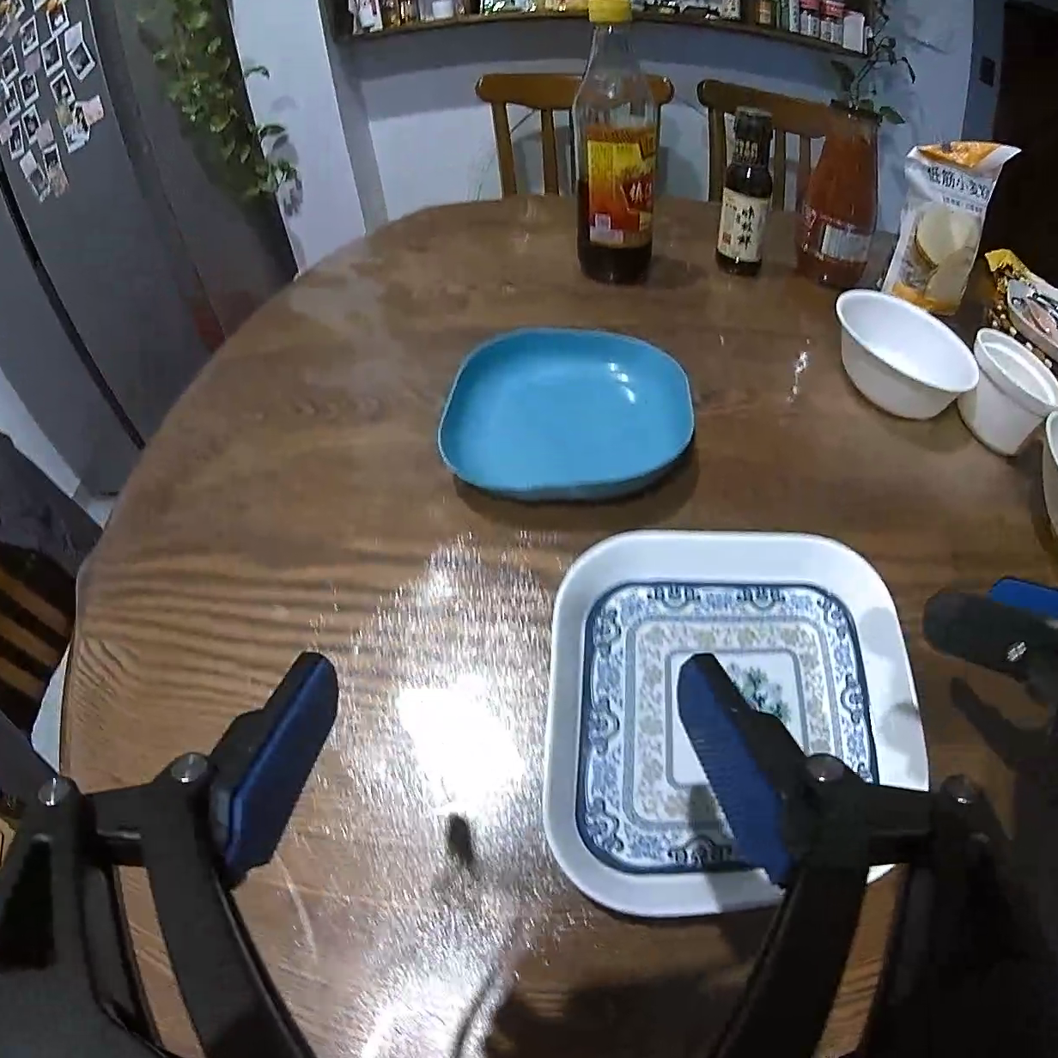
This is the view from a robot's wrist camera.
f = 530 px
Which side of the tall sauce bottle near 617,150, right or left, should a spoon go if it must sit between the tall sauce bottle near 617,150 and the orange-red bottle near 841,206 in the picture? right
Which side of the orange-red bottle near 841,206, left or right in the camera view, faces away from the tall sauce bottle near 617,150? right
